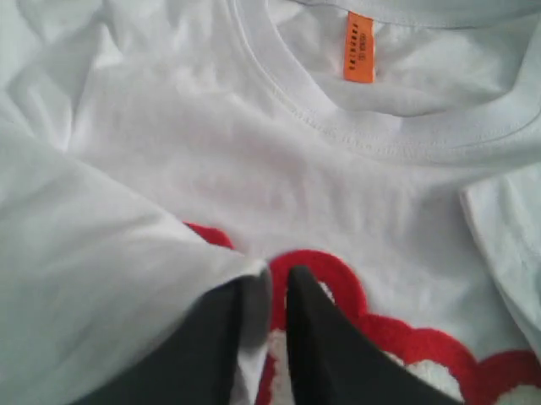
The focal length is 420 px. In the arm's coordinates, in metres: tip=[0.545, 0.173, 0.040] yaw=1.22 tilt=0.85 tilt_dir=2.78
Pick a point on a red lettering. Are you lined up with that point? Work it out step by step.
Red lettering: pixel (338, 278)
Where the gripper would land if it went straight down: (263, 315)
Error right in the image ≈ 0.027 m
Error up in the image ≈ 0.013 m
Image right, in the arm's axes = (cos(yaw), sin(yaw)) = (cos(1.22), sin(1.22)) = (0.344, 0.939)
Image up, in the arm's axes = (-sin(yaw), cos(yaw)) = (-0.939, 0.344)
Move = error right × image right + error up × image up = 0.027 × (0.344, 0.939) + 0.013 × (-0.939, 0.344) = (-0.003, 0.030) m
Target = tip + move = (0.545, 0.173) + (-0.003, 0.030) = (0.542, 0.203) m
Length of the move = √((-0.003)² + 0.030²) = 0.030 m
Lined up (within 0.02 m)? 0.030 ≥ 0.02, so no
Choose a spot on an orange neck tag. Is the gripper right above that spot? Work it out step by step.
Orange neck tag: pixel (359, 46)
Where the gripper would land if it went straight down: (263, 315)
Error right in the image ≈ 0.048 m
Error up in the image ≈ 0.136 m
Image right, in the arm's axes = (cos(yaw), sin(yaw)) = (cos(1.22), sin(1.22)) = (0.344, 0.939)
Image up, in the arm's axes = (-sin(yaw), cos(yaw)) = (-0.939, 0.344)
Move = error right × image right + error up × image up = 0.048 × (0.344, 0.939) + 0.136 × (-0.939, 0.344) = (-0.111, 0.092) m
Target = tip + move = (0.545, 0.173) + (-0.111, 0.092) = (0.434, 0.265) m
Length of the move = √((-0.111)² + 0.092²) = 0.144 m
Lined up (within 0.02 m)? 0.144 ≥ 0.02, so no
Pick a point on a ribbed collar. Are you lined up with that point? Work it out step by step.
Ribbed collar: pixel (381, 126)
Where the gripper would land if it went straight down: (263, 315)
Error right in the image ≈ 0.052 m
Error up in the image ≈ 0.084 m
Image right, in the arm's axes = (cos(yaw), sin(yaw)) = (cos(1.22), sin(1.22)) = (0.344, 0.939)
Image up, in the arm's axes = (-sin(yaw), cos(yaw)) = (-0.939, 0.344)
Move = error right × image right + error up × image up = 0.052 × (0.344, 0.939) + 0.084 × (-0.939, 0.344) = (-0.061, 0.078) m
Target = tip + move = (0.545, 0.173) + (-0.061, 0.078) = (0.484, 0.251) m
Length of the move = √((-0.061)² + 0.078²) = 0.099 m
Lined up (within 0.02 m)? 0.099 ≥ 0.02, so no
